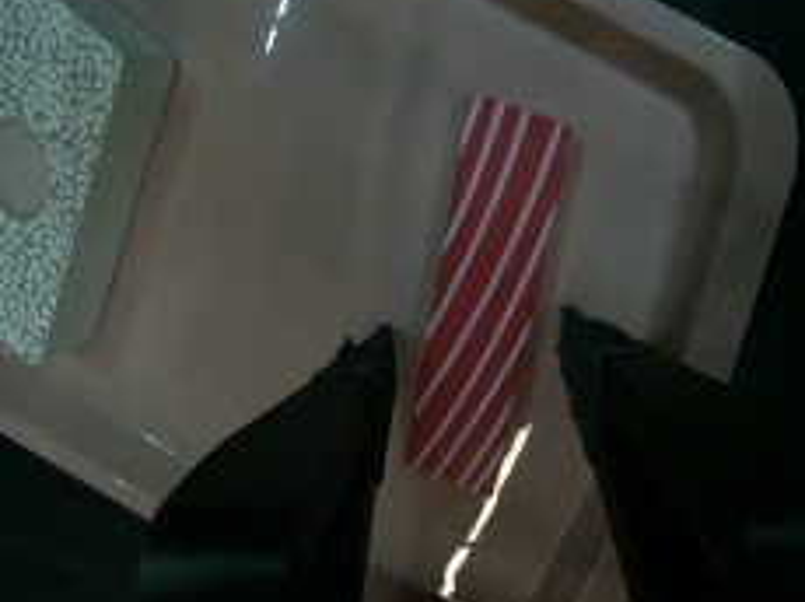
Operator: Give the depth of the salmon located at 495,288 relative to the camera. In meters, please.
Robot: 0.148m
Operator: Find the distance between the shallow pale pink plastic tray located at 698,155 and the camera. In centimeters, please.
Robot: 14.2cm
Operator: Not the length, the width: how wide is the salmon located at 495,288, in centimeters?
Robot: 2.6cm
